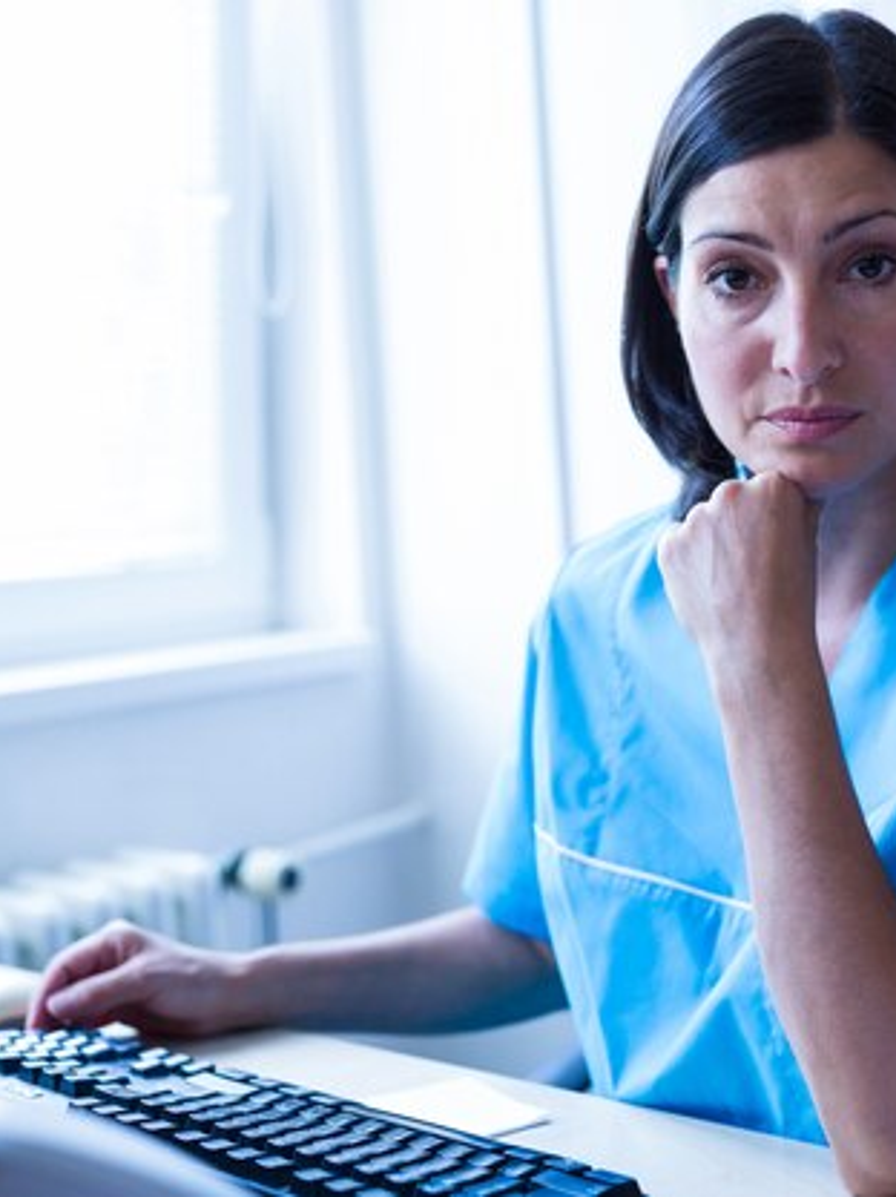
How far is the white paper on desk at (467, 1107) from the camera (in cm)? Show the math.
Edge pixels: (366, 1100), (547, 1120)
Real size ≈ 10.7 cm
Apparent size = √((547 − 366)² + (1120 − 1100)²) = 182 px
Focal length ≈ 1740 px
Depth = focal length × real size ÷ apparent size = 1740 × 10.7 ÷ 182 = 102.3 cm
